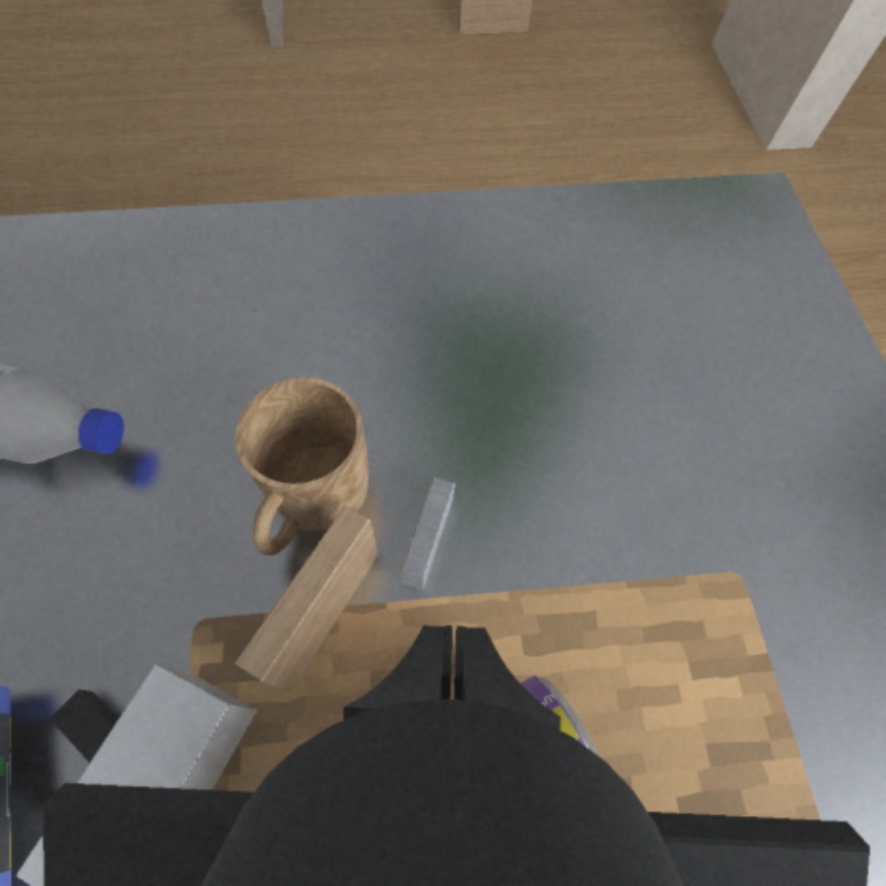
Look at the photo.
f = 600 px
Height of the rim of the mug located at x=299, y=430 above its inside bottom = 3 inches
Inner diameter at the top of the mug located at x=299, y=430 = 3 inches
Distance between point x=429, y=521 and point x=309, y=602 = 4 inches
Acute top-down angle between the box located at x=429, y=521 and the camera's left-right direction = 73°
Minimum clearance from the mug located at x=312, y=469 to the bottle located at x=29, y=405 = 4 inches
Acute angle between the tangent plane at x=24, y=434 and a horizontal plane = 55°
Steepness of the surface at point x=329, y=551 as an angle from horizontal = 0°
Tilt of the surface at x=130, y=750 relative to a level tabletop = 0°
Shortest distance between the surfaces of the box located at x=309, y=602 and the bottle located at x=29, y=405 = 7 inches
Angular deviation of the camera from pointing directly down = 26°
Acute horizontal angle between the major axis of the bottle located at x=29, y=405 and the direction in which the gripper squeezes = 9°
